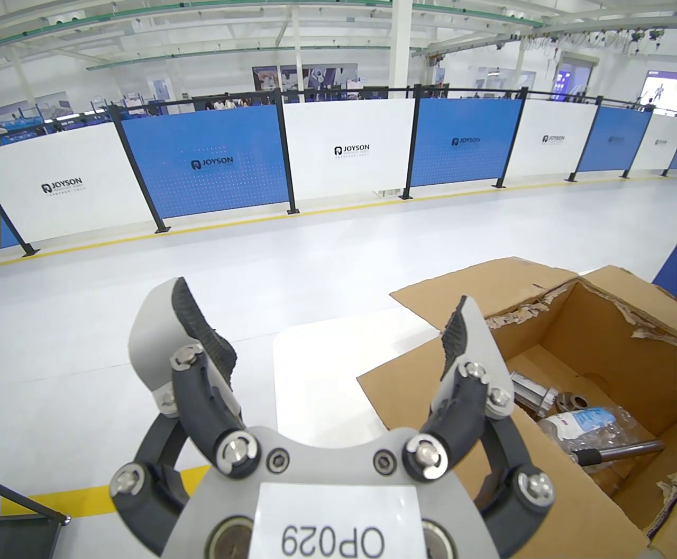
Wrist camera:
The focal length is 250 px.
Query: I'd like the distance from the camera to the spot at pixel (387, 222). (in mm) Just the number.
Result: 2630
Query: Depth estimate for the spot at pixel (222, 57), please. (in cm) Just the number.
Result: 637.4
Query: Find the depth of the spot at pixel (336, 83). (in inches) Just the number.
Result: 296.2
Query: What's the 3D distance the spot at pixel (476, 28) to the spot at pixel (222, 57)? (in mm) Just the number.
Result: 6947
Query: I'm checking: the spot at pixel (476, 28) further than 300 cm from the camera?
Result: Yes
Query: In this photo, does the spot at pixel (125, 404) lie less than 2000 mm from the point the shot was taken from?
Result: Yes
